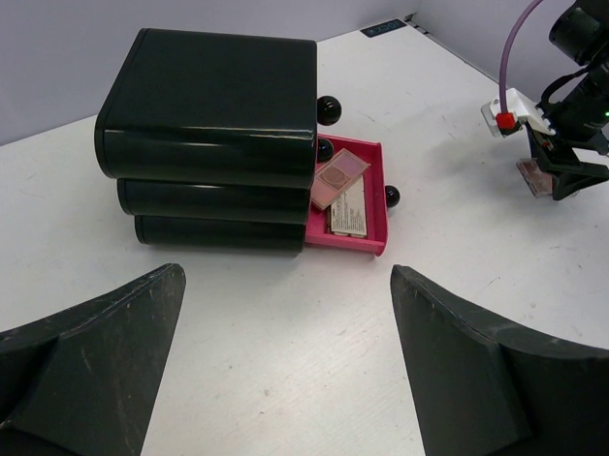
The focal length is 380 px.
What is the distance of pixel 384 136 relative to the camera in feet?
1.99

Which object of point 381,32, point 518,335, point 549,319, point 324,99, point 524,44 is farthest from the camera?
point 381,32

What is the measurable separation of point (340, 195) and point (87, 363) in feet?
1.43

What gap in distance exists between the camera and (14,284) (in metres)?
0.42

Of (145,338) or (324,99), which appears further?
(324,99)

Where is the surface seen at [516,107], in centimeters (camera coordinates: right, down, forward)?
(26.0, -14.7, 46.7)

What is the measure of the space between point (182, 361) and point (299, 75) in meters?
0.31

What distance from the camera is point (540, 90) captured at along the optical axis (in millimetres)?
713

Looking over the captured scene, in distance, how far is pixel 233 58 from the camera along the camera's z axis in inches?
15.07

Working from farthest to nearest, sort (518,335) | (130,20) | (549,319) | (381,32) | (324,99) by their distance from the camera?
(381,32) → (130,20) → (549,319) → (324,99) → (518,335)

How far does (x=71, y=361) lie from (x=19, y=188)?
1.771 feet

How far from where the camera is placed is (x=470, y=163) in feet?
1.92

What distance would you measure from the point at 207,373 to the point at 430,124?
19.94 inches

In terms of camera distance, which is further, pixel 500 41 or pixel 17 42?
pixel 500 41

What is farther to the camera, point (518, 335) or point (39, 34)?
point (39, 34)

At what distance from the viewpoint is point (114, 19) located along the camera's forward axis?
51.0 centimetres

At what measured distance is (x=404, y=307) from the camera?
0.13 metres

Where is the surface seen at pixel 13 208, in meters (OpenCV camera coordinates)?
(-0.375, -0.025, 0.479)

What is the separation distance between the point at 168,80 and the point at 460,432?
1.201ft

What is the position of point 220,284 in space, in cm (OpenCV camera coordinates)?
(-9.8, 6.5, 44.2)

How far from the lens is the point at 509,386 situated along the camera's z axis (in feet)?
0.22

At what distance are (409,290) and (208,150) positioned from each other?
25.2 cm

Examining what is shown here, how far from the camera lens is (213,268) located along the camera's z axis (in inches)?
17.81
